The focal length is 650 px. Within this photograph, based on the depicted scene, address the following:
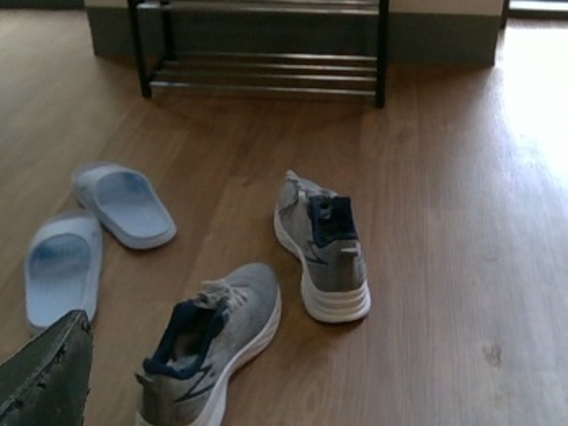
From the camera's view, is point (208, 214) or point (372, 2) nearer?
point (208, 214)

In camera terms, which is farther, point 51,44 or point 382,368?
point 51,44

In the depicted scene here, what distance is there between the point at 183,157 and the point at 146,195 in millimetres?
164

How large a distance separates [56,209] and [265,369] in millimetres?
475

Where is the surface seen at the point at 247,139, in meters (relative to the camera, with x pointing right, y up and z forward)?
(-0.069, 0.140, 1.237)

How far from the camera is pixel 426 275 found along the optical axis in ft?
2.970

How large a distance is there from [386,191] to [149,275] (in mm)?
410

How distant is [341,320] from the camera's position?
0.825 meters

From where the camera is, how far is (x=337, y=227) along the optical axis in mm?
830

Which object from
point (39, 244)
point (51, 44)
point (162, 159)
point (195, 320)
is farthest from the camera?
point (51, 44)

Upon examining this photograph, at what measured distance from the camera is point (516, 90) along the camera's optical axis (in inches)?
55.41

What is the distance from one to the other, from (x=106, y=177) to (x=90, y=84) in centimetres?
47.7

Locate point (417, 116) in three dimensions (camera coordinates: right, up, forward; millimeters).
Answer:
(271, 197, 1310)

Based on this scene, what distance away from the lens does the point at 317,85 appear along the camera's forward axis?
144.2 centimetres

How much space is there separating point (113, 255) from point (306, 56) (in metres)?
0.783

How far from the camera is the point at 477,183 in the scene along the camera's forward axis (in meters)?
1.095

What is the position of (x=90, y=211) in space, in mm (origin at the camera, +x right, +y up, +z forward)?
(-304, 3, 1035)

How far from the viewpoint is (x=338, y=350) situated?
0.801 metres

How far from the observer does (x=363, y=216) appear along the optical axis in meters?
1.022

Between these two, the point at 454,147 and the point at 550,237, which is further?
the point at 454,147

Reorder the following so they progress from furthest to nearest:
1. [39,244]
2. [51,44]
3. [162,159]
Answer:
[51,44], [162,159], [39,244]

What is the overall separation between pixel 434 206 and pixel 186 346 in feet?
1.689

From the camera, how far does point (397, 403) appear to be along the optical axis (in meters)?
0.736
